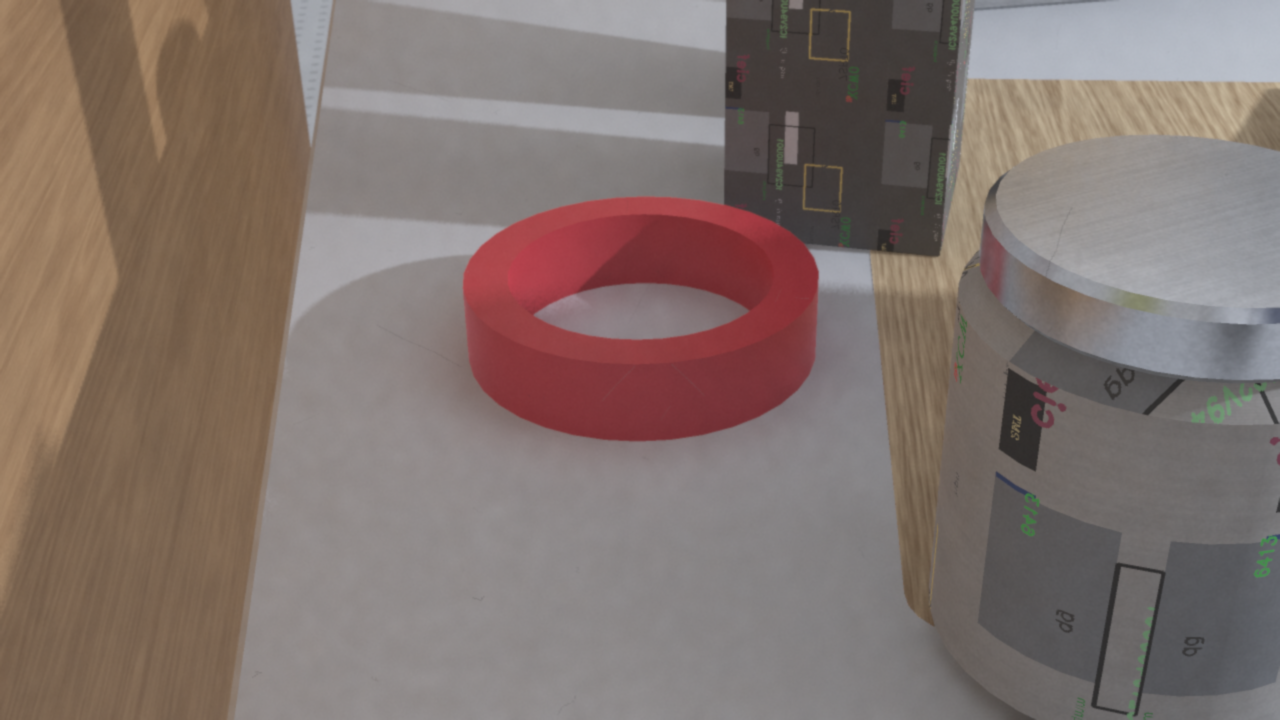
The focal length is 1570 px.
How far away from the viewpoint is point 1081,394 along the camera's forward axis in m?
0.28

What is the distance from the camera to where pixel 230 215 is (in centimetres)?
84.1

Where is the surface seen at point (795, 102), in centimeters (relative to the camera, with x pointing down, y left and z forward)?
(-8.0, -4.8, 49.0)

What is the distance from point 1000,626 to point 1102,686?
0.02 meters

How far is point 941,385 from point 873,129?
93mm

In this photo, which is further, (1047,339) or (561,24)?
(561,24)

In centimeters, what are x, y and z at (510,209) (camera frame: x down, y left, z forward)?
(-5.2, 4.5, 54.2)

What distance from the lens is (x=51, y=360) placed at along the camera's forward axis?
1.566ft

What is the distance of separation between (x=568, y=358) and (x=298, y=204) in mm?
795

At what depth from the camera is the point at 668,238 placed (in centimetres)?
48.5

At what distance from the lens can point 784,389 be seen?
1.416 feet

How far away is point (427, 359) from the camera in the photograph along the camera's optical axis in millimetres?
457

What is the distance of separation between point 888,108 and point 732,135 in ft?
0.17

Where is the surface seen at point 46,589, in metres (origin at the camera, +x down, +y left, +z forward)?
(0.066, 0.171, 0.454)

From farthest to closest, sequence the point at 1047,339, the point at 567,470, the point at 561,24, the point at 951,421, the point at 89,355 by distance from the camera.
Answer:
the point at 561,24, the point at 89,355, the point at 567,470, the point at 951,421, the point at 1047,339

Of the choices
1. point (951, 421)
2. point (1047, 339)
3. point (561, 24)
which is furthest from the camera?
point (561, 24)

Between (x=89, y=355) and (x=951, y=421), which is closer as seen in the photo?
(x=951, y=421)

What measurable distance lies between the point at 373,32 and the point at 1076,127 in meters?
0.31

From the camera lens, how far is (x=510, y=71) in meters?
0.66

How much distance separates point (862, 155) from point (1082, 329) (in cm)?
22.4

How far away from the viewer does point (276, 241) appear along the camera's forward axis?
3.347 ft

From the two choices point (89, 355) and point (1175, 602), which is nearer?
point (1175, 602)

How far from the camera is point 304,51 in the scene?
2626mm
